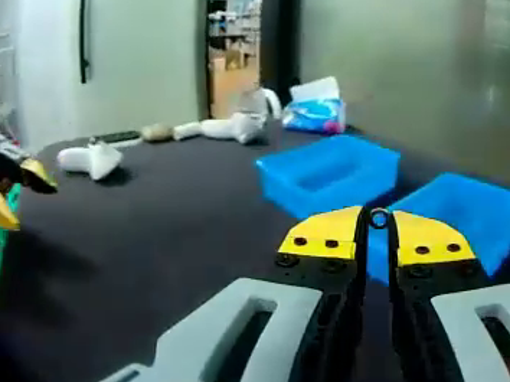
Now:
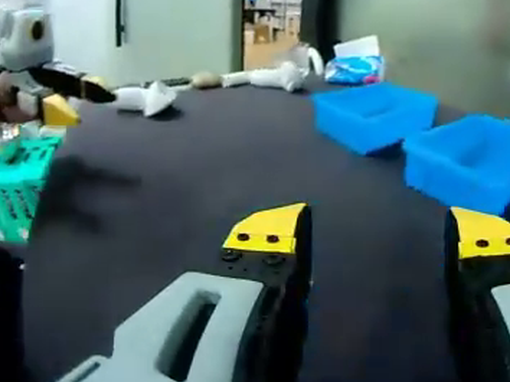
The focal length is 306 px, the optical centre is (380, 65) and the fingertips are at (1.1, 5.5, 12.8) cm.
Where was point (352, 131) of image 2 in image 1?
[301, 204]
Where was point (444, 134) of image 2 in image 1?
[414, 202]
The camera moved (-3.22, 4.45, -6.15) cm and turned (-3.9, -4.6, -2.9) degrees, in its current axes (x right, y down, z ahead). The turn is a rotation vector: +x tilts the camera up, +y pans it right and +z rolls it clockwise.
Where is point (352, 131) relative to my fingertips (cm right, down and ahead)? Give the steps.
In image 1: (301, 204)
Lens distortion: too large to triangulate
Depth by eye ≈ 38.8 cm
Right of the camera ≈ -3.6 cm
Down from the camera ≈ 8.6 cm
Offset = (right, down, depth) - fingertips = (-3.6, 8.6, 38.8) - (1.1, 5.5, 12.8) = (-4.7, 3.1, 26.0) cm
Between the fingers? no
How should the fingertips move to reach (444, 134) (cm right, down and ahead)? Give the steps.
In image 1: (414, 202)
Lens distortion: too large to triangulate
Depth by eye ≈ 35.9 cm
Right of the camera ≈ 7.8 cm
Down from the camera ≈ 8.4 cm
Offset = (right, down, depth) - fingertips = (7.8, 8.4, 35.9) - (1.1, 5.5, 12.8) = (6.7, 2.9, 23.1) cm
Between the fingers? no
